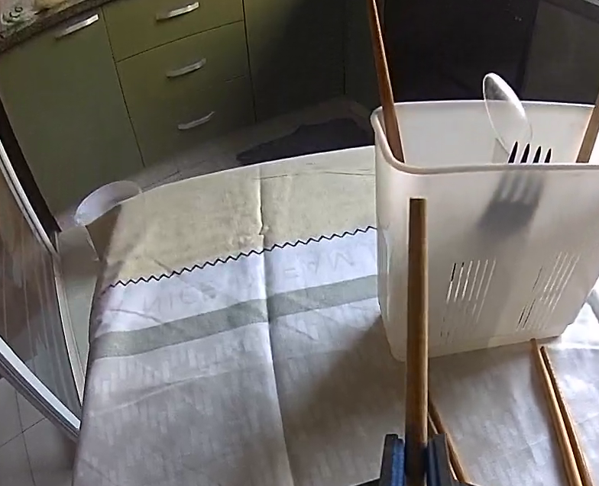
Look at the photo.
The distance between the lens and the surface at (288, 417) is 11.1 in.
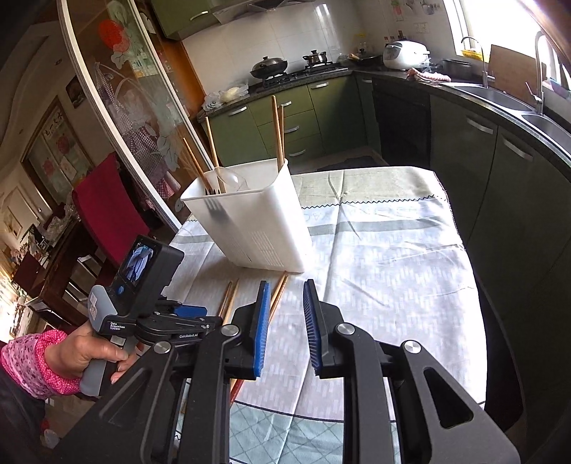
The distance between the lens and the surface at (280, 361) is 9.5 in.
